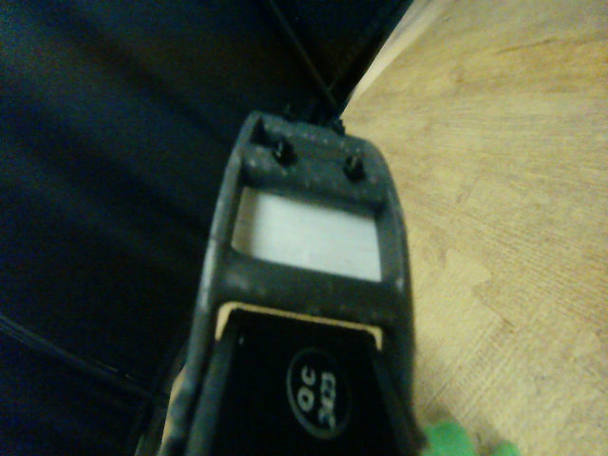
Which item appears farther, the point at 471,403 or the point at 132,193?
the point at 132,193

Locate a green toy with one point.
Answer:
(449, 442)

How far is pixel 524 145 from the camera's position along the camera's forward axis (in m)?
0.209

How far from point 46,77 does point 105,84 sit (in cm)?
8.6

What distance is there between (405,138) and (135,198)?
0.458 m

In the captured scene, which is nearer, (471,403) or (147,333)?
(471,403)

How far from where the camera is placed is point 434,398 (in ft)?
0.563

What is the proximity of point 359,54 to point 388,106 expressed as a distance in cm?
20.6

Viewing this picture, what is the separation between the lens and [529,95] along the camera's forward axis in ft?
0.745

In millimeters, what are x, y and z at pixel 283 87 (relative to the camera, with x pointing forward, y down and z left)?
(543, -247, -3)

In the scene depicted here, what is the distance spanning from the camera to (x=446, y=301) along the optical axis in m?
0.198

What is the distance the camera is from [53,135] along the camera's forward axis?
16.78 inches

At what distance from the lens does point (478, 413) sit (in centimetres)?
14.9

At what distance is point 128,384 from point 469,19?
2.832 feet

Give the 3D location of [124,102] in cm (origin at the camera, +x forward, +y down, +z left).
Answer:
(45.0, -18.0, 27.0)

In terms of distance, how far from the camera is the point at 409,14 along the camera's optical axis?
1.733 ft

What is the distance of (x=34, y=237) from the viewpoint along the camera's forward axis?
0.434m

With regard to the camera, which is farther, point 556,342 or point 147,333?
point 147,333
